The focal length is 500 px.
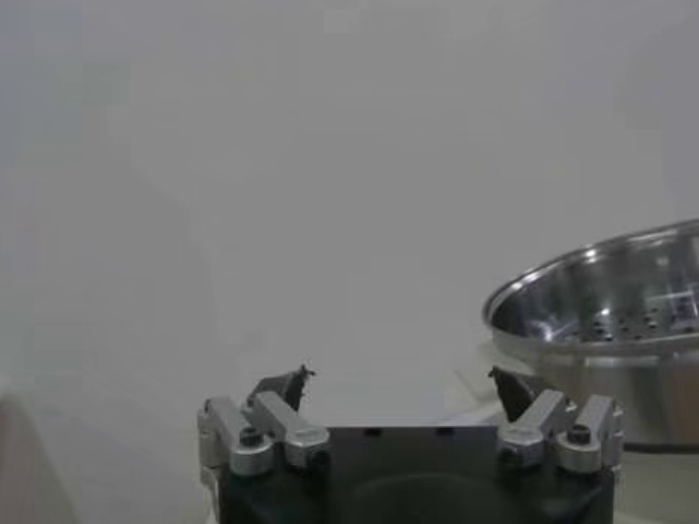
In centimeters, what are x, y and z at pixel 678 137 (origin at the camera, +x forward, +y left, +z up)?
(65.2, -45.2, 17.0)

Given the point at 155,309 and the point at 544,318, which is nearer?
the point at 544,318

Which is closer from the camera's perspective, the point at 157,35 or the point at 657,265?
the point at 657,265

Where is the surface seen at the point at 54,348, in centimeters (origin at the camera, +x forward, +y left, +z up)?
(70.4, 40.8, -12.0)

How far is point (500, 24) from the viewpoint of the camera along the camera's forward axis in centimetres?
63.2

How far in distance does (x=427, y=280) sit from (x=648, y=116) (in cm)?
37.4

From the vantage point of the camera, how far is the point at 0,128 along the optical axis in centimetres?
65.3

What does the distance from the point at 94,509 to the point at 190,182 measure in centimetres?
51.1

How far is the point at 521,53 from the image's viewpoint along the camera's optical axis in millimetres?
637

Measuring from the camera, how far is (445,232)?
677 millimetres

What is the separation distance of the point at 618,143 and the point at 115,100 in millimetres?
668

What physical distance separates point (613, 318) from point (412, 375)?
0.315 meters

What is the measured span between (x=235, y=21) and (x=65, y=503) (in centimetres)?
72.7

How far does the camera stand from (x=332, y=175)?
0.665m

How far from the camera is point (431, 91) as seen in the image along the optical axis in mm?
646

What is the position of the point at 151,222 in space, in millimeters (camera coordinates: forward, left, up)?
(675, 264, 53)

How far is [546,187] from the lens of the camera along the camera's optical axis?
0.665m

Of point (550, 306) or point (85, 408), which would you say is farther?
point (85, 408)

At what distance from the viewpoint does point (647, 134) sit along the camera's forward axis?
652mm

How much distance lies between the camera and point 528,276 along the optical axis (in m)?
0.487

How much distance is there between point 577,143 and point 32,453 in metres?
0.886
